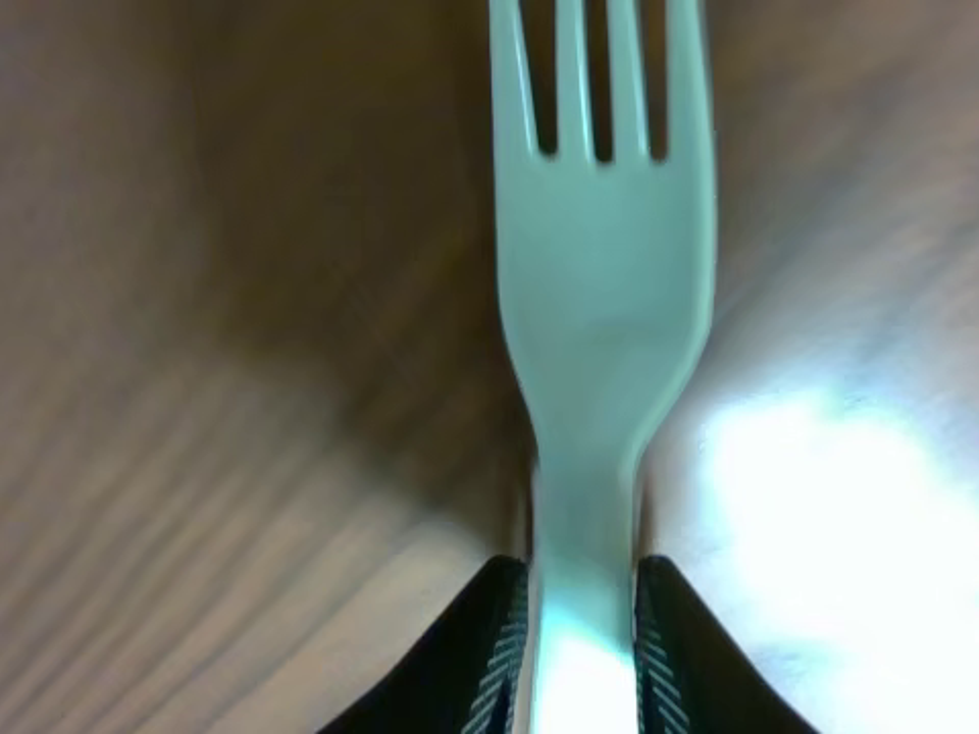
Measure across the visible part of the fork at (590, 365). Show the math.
Actual size ≈ 2.3 cm
Endpoints: (515, 368), (695, 362)
Size in pixels = √((695 − 515)² + (368 − 362)²) = 180 px
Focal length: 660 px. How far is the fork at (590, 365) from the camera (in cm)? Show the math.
Depth = focal length × actual size / size in pixels = 660 × 2.3 / 180 = 8.4 cm
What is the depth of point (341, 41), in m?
0.073
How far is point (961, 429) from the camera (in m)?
0.089
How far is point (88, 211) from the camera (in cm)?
8.3
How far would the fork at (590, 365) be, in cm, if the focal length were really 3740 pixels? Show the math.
Depth = focal length × actual size / size in pixels = 3740 × 2.3 / 180 = 47.8 cm
